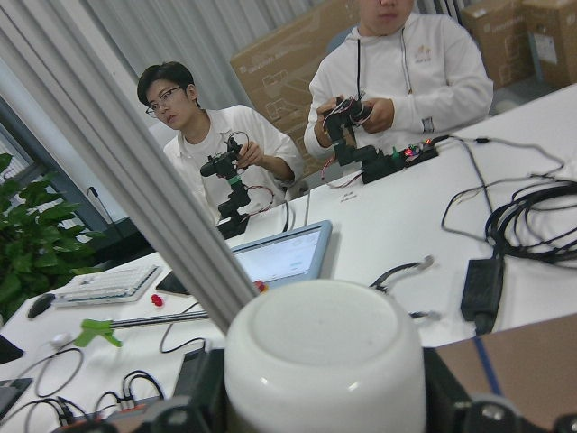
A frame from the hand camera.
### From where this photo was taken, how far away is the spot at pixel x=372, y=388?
The camera is 10.6cm from the spot at pixel x=372, y=388.

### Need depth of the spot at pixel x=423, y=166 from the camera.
Close to 114.7cm.

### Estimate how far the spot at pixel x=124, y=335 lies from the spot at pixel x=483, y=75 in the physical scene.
They're about 120.0cm apart.

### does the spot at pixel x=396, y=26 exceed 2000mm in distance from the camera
No.

